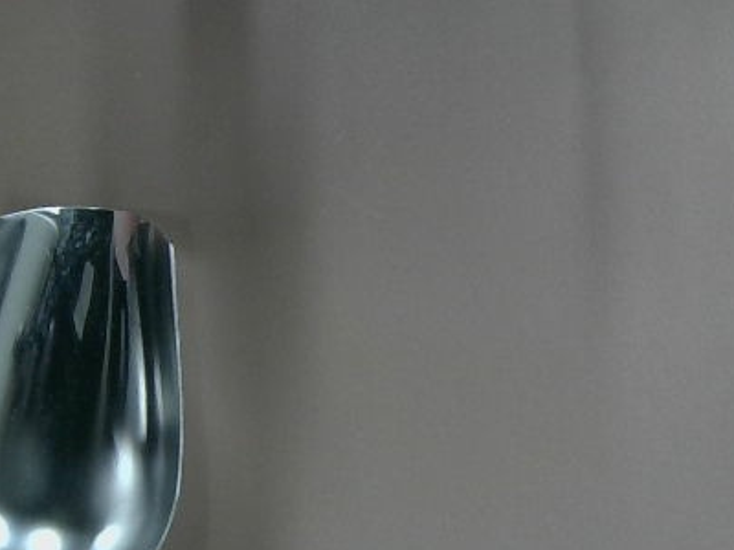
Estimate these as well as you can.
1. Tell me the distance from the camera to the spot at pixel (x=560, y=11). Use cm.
roughly 32.8 centimeters
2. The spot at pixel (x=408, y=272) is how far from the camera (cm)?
roughly 32.6 centimeters
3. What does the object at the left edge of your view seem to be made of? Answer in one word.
Metal
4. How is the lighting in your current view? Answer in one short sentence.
The lighting is rather dim, with soft shadows on the background and a few bright reflections at the lower left.
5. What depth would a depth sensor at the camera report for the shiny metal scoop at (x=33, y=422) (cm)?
roughly 28.3 centimeters
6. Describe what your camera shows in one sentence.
A shiny, scoop-like metal object comes in at the lower left over a plain grey-brown surface that is otherwise empty.
